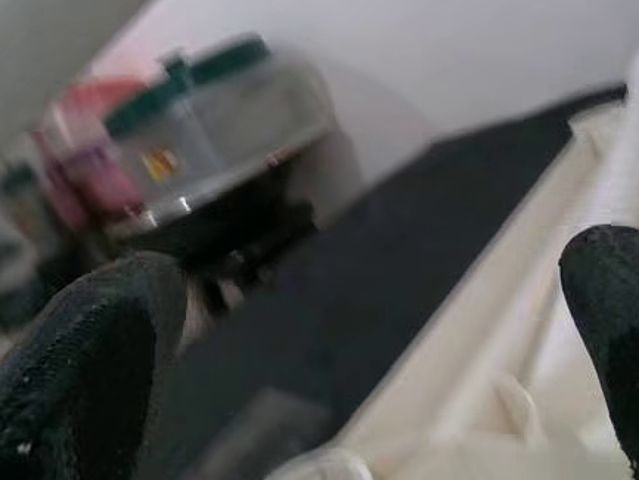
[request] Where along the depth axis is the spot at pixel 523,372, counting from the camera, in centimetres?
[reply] 24.8 centimetres
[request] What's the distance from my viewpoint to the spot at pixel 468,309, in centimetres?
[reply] 30.3 centimetres
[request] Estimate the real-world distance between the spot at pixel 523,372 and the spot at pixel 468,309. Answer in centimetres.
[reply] 5.9 centimetres
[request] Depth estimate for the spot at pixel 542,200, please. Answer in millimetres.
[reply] 398 millimetres
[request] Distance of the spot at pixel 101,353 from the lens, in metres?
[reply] 0.073 metres
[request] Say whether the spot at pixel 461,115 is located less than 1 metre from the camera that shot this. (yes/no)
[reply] Yes
